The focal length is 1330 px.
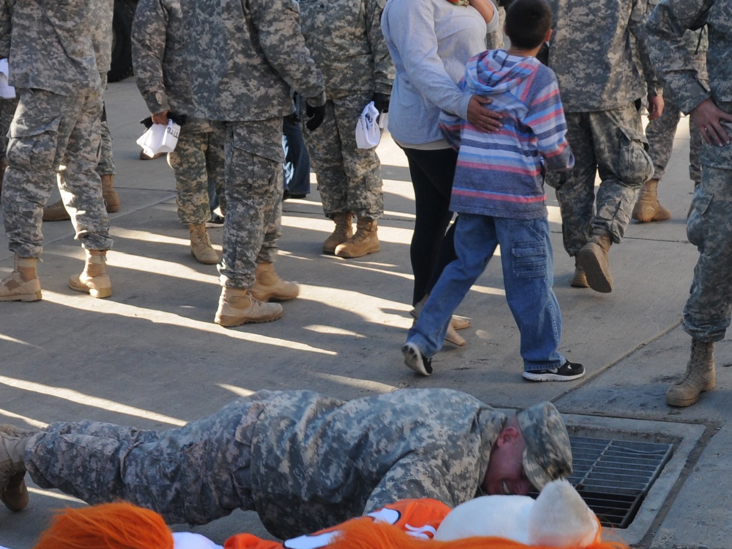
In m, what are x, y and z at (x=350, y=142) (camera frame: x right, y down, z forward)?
(-0.08, -0.71, 7.24)

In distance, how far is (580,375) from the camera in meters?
5.53

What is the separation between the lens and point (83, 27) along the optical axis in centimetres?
657

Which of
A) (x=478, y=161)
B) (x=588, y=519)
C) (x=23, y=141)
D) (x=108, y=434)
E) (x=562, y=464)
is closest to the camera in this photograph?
(x=588, y=519)

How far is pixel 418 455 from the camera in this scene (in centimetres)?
335

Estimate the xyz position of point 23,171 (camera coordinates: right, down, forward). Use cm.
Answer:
(-170, -51, 664)

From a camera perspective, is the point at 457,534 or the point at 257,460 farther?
the point at 257,460

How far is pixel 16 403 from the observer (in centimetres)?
535

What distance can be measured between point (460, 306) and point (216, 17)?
181 centimetres

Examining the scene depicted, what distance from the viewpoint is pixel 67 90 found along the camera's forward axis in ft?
21.6

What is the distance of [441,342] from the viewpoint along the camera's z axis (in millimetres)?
5590

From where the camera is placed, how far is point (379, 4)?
7028mm

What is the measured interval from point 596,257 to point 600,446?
1.88 m

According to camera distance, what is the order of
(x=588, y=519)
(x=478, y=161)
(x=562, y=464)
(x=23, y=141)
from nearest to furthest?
(x=588, y=519) → (x=562, y=464) → (x=478, y=161) → (x=23, y=141)

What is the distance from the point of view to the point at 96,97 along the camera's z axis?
6858 millimetres

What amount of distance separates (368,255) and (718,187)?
9.63ft

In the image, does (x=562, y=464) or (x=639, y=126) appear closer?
(x=562, y=464)

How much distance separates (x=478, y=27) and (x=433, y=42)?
0.32m

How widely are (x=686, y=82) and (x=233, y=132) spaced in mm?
2232

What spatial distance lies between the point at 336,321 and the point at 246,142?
95 cm

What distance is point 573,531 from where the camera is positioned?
2632 mm

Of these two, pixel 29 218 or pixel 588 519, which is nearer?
pixel 588 519

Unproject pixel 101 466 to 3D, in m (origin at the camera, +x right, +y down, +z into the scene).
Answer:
(-0.78, 0.57, 3.91)
